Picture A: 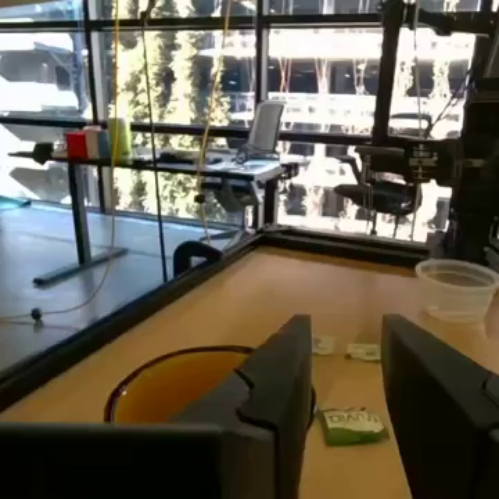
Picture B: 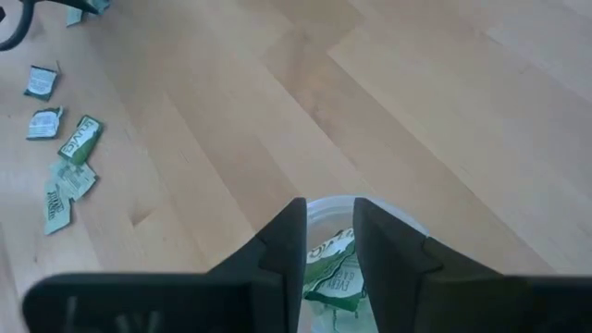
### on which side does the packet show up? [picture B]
left

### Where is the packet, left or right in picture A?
right

